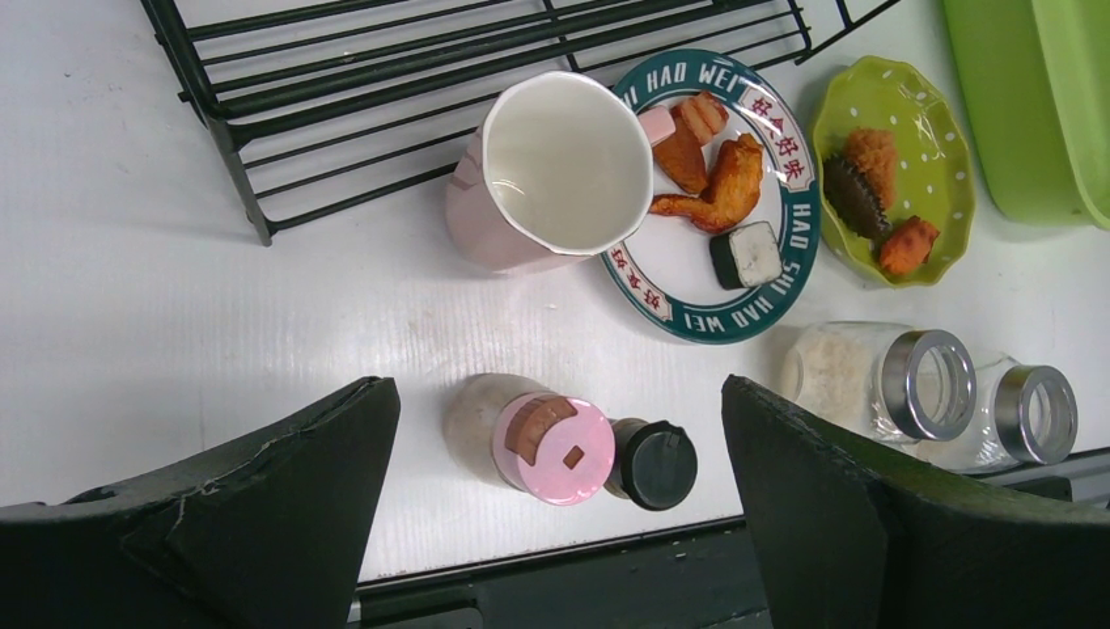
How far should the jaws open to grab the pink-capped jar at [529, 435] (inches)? roughly 1.8 inches
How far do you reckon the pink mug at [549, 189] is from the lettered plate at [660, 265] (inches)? The distance is about 4.2 inches.
